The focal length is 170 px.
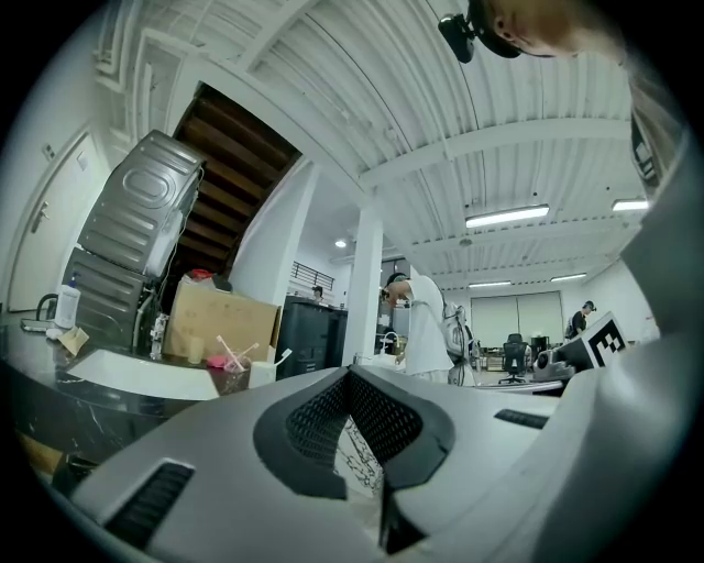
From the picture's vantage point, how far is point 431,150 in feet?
4.19

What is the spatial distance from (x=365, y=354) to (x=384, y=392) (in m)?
1.59

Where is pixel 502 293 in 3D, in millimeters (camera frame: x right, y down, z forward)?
(4169, 292, 3705)

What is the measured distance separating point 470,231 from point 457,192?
1182mm

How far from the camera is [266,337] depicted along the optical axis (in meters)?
0.85

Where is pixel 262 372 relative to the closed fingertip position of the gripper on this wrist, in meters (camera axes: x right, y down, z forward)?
(-0.278, 0.216, 0.318)

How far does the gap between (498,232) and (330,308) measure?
9.983 feet

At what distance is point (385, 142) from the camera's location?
1.38m

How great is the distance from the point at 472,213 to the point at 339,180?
1976mm

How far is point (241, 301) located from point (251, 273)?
3.094 feet

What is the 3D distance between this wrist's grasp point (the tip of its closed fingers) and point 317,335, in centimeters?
149.4

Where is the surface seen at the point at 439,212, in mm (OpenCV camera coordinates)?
(1317, -1059, 2240)

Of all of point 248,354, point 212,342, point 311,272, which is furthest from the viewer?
point 311,272

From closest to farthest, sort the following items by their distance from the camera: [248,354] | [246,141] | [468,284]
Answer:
[248,354], [246,141], [468,284]

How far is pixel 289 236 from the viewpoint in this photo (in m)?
1.21

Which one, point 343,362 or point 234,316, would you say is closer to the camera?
point 234,316

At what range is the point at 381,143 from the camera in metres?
1.39

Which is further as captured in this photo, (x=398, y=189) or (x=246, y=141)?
(x=398, y=189)

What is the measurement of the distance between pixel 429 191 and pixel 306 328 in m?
2.19

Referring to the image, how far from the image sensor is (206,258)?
75.70 inches

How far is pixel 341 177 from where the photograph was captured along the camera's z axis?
160.9 centimetres

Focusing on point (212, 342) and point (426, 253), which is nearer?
point (212, 342)

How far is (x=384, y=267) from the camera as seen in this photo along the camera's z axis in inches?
223.31

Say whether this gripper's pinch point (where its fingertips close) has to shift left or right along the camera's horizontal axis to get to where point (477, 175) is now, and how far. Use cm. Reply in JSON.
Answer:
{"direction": "right", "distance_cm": 147.1}

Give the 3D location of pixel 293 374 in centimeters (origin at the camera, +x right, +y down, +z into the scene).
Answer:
(-48.8, 76.0, 122.9)

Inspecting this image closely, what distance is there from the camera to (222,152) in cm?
114.5

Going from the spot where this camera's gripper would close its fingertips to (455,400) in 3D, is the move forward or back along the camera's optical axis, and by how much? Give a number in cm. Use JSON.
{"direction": "back", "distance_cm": 6.1}
